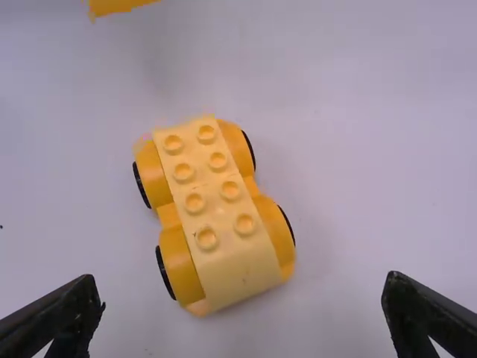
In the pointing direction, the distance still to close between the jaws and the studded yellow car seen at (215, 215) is 3.3 centimeters.
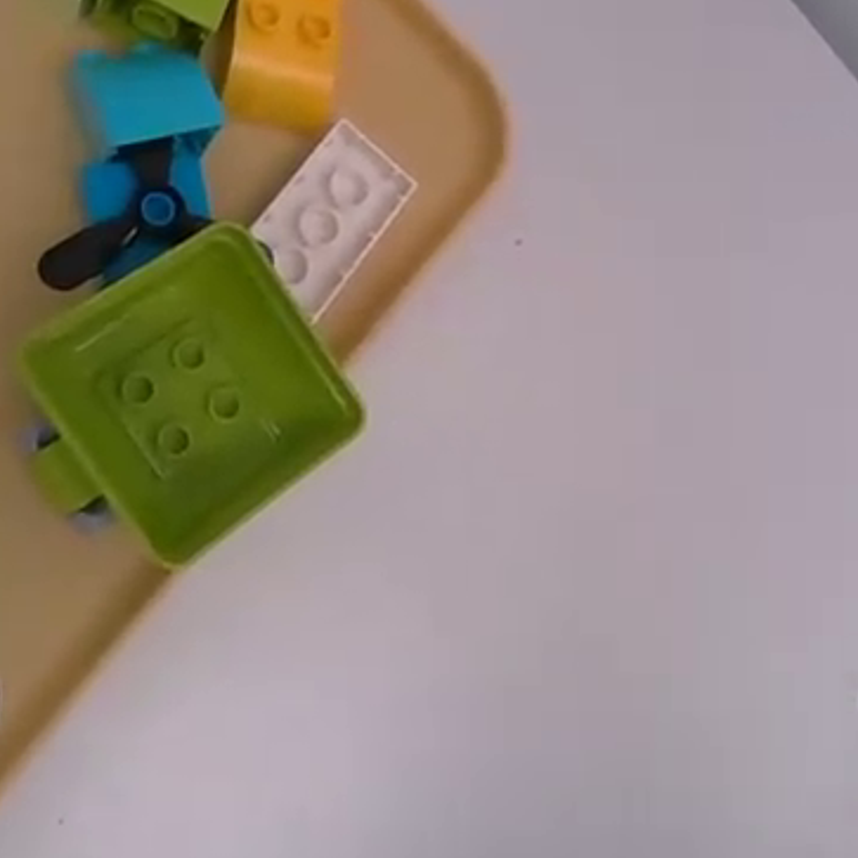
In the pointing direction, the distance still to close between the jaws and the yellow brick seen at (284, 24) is 22.0 centimeters.
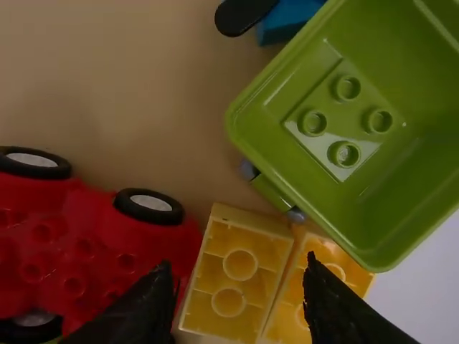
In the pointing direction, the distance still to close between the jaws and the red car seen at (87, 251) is 0.9 centimeters.
